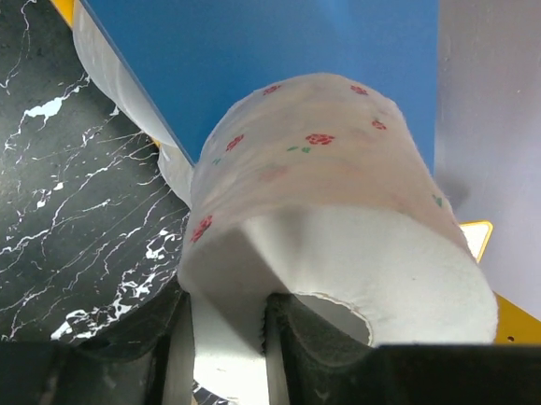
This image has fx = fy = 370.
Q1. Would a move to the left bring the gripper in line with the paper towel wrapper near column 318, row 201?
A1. no

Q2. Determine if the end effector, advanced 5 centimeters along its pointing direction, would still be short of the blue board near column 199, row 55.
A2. yes

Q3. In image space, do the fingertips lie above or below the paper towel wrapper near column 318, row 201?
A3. below

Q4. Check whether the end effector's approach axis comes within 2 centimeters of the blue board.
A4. no

